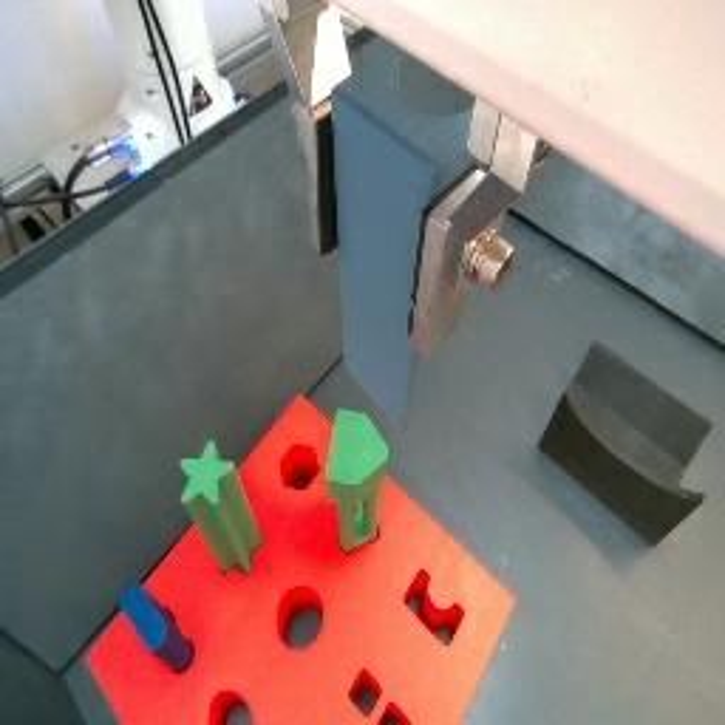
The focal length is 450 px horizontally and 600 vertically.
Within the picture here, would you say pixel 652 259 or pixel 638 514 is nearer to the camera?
pixel 638 514

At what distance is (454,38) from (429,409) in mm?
411

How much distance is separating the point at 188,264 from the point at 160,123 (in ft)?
0.752

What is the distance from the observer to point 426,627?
330 millimetres

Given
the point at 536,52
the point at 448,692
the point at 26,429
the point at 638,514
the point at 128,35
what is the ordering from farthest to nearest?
1. the point at 128,35
2. the point at 638,514
3. the point at 26,429
4. the point at 448,692
5. the point at 536,52

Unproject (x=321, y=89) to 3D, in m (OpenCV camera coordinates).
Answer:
(-0.010, -0.061, 0.130)

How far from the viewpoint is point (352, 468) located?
0.919 feet

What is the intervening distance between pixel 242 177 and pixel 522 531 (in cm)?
37.4

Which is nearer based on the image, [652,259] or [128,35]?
[128,35]

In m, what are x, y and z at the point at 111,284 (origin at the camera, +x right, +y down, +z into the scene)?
(-0.209, -0.052, 0.380)

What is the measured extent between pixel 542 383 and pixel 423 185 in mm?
422

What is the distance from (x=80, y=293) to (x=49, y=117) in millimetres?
503

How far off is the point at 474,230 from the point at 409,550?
279 mm

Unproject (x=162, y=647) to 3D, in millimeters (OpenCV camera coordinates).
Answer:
(-123, 136, 284)

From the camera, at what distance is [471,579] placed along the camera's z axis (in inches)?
13.64

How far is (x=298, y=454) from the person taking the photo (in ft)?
1.349

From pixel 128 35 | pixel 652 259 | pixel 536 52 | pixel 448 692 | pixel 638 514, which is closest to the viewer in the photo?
pixel 536 52

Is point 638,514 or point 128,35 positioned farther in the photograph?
point 128,35

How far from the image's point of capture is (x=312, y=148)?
0.455ft

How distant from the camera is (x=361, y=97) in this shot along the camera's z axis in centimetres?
12.7

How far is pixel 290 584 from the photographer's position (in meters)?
0.347

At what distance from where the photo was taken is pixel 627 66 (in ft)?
0.204

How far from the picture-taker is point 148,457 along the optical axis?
39.6 cm
